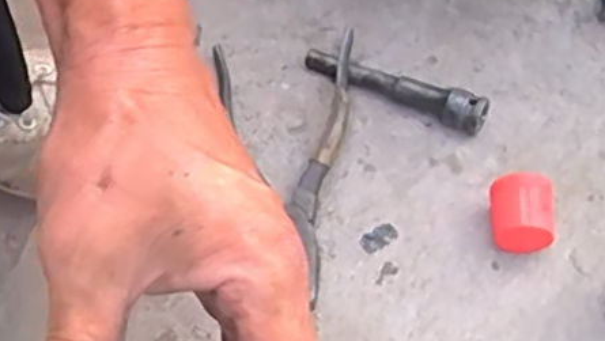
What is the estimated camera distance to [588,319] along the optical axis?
431 millimetres

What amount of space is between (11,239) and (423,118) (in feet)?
0.85

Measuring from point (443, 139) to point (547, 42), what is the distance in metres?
0.11

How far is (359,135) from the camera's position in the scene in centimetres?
50.3

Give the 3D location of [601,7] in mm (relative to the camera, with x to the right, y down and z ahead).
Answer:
(205, -112, 553)

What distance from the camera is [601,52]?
1.778 feet

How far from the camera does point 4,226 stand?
0.48 meters

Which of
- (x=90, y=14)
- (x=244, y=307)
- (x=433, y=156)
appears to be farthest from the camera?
(x=433, y=156)

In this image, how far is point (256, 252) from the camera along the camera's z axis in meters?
0.23

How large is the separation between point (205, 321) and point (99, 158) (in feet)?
0.69

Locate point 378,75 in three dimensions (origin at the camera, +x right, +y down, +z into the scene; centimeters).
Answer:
(4.9, -6.1, 51.9)

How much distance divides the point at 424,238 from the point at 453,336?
0.06 meters

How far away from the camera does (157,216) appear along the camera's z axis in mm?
236

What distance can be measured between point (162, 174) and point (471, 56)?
354 millimetres

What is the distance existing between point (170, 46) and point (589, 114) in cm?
33.5

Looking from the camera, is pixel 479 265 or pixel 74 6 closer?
pixel 74 6

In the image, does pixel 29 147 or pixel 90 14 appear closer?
pixel 90 14

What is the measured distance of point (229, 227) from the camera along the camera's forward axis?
232 millimetres

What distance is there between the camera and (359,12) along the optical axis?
1.864 feet

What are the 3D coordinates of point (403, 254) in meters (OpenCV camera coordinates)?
(0.057, 0.047, 0.454)

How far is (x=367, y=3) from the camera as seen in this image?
575mm

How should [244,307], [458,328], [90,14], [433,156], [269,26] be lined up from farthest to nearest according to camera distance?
[269,26] > [433,156] > [458,328] > [90,14] > [244,307]

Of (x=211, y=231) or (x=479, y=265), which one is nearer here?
(x=211, y=231)
